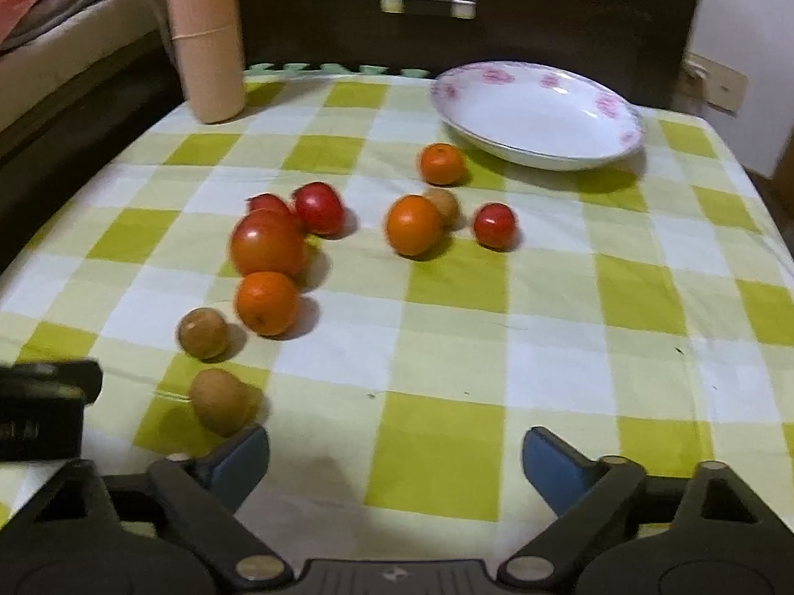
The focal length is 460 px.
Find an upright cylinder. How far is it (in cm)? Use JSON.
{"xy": [204, 28], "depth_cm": 30.8}
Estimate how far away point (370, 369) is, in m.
0.224
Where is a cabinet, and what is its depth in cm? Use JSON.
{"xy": [452, 9], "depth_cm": 38.0}
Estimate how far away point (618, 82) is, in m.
0.403
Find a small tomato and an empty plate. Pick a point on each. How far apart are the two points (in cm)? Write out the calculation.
Small tomato: pixel (495, 226), depth ≈ 26.6 cm
Empty plate: pixel (538, 114), depth ≈ 37.8 cm
Gap across the image ≈ 15.4 cm
Depth gap = 37.8 - 26.6 = 11.2 cm
Distance = √(gap across the image² + depth gap²) = √(15.4² + 11.2²) = 19.0 cm
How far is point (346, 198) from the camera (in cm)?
31.0
